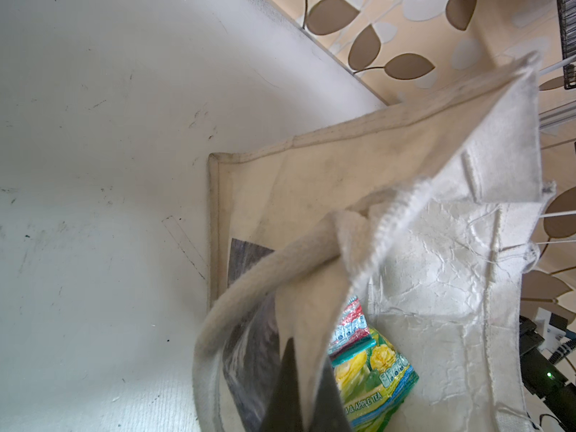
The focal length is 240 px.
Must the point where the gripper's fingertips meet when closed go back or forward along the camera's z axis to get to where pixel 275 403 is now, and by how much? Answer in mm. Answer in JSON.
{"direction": "back", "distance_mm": 30}

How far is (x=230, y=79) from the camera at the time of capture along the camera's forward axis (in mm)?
354

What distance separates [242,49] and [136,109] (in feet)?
0.62

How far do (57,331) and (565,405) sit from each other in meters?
0.69

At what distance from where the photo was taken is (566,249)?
1.871 feet

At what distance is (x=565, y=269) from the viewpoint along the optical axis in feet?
1.86

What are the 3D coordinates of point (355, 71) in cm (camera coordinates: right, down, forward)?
(16.6, -33.0, 57.4)

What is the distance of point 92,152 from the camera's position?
25.1 cm

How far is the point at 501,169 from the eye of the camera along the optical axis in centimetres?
10.0

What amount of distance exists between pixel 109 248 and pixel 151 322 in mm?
78

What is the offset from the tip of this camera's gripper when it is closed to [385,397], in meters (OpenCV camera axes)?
(0.092, 0.120, 0.141)

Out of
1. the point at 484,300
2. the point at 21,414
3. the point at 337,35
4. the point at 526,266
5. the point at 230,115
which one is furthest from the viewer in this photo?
the point at 337,35

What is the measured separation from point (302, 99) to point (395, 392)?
1.390ft

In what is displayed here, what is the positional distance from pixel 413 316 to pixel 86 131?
0.41 meters

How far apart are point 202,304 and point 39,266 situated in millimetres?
139

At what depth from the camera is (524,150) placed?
0.10 metres

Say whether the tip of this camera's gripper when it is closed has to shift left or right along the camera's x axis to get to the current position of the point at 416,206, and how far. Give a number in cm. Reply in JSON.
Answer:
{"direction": "right", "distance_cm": 3.4}

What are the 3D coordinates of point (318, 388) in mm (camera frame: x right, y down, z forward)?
(9, 45, 66)

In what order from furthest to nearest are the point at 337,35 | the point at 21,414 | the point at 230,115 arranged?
the point at 337,35, the point at 230,115, the point at 21,414

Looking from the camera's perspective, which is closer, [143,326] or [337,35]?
[143,326]

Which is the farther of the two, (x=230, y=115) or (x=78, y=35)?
(x=230, y=115)

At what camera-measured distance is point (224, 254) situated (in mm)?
298

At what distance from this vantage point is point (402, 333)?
291 mm

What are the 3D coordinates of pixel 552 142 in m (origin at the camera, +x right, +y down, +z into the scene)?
(0.755, -0.196, 0.622)

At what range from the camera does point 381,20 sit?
45.9 cm

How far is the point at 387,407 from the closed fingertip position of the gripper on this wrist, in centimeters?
21.4

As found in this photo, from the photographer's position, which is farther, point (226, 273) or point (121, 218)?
point (226, 273)
